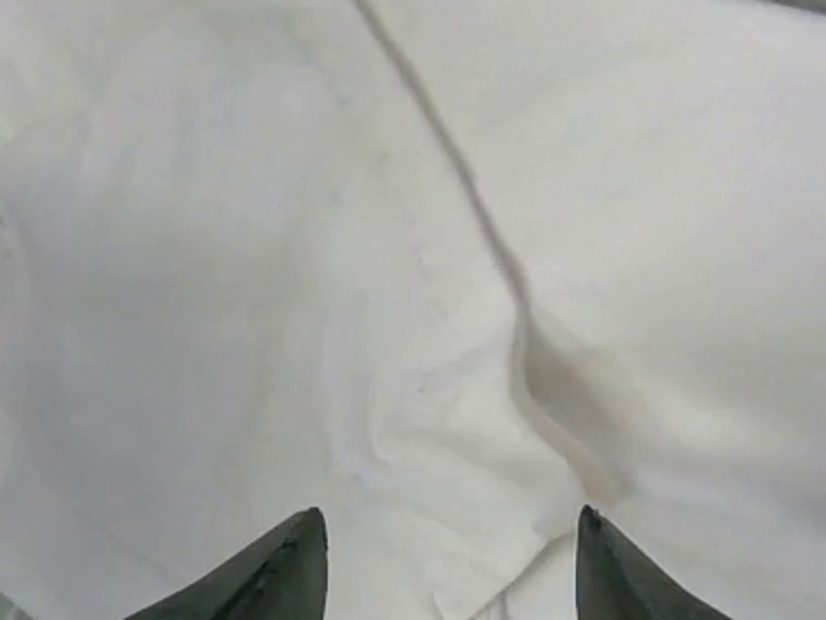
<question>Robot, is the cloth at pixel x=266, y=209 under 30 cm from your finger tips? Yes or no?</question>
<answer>Yes</answer>
